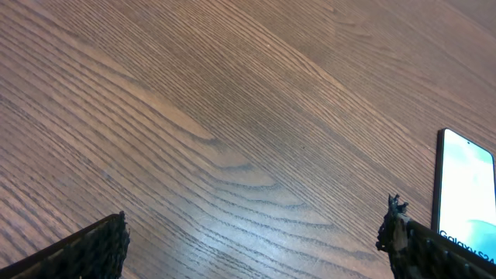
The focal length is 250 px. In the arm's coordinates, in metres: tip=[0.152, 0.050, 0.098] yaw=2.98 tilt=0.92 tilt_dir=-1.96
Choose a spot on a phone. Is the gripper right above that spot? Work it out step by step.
Phone: pixel (463, 204)
Going straight down, the gripper lands at: (203, 241)
Error right in the picture ~ 0.282 m
Error up in the picture ~ 0.043 m
Picture right, in the arm's axes = (cos(yaw), sin(yaw)) = (cos(2.98), sin(2.98)) = (-0.987, 0.161)
Picture up, in the arm's axes = (-sin(yaw), cos(yaw)) = (-0.161, -0.987)
Move = error right * picture right + error up * picture up = 0.282 * (-0.987, 0.161) + 0.043 * (-0.161, -0.987) = (-0.285, 0.003) m
Goal = tip + move = (0.152, 0.050) + (-0.285, 0.003) = (-0.133, 0.053) m
Distance to move = sqrt((-0.285)**2 + 0.003**2) = 0.285 m
Lined up (within 0.02 m)? 0.285 >= 0.02, so no
